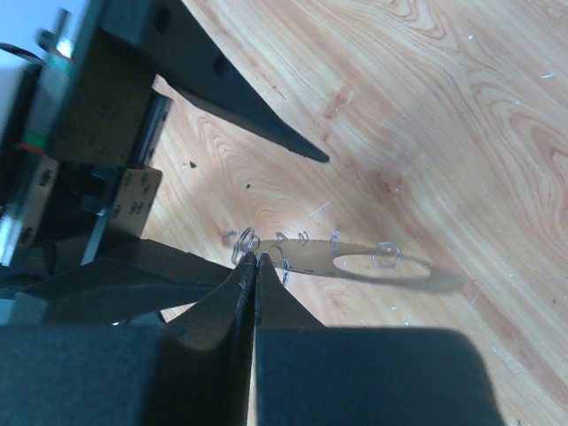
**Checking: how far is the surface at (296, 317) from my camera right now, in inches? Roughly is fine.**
~3in.

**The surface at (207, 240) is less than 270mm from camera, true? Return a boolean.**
False

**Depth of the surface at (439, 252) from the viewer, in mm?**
~307mm.

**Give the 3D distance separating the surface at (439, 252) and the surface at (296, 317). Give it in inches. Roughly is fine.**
~10in.

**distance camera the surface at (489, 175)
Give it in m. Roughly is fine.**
~0.30m.

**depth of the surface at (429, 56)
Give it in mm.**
~319mm.

